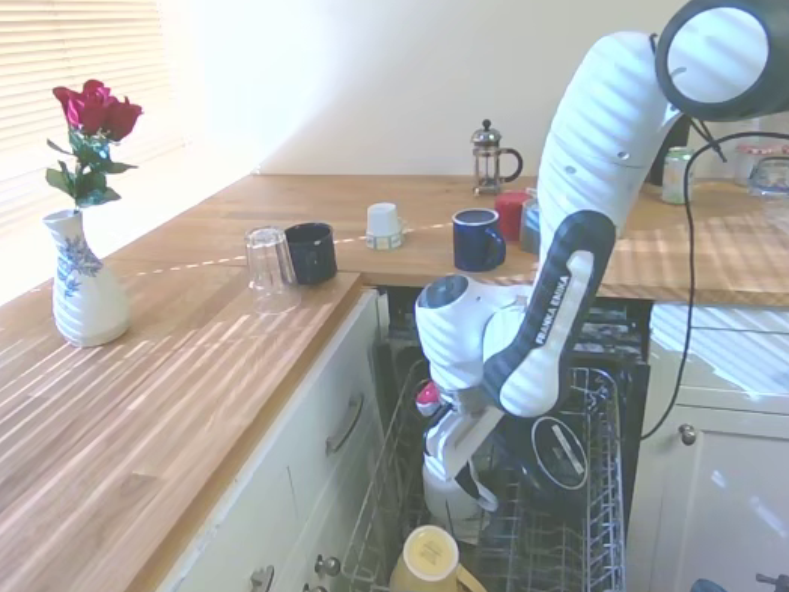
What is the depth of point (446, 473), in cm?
79.2
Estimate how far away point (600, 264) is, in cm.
59.1
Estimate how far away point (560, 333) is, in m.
0.622
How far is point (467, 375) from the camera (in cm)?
76.7
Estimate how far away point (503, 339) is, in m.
0.682
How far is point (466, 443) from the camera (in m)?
0.814
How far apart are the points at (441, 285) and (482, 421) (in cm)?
21.9
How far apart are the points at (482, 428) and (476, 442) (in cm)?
2.0
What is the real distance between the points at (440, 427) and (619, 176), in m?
0.402
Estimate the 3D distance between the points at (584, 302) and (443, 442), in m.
0.291
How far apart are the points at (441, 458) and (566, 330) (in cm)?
27.6
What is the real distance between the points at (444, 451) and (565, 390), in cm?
20.4
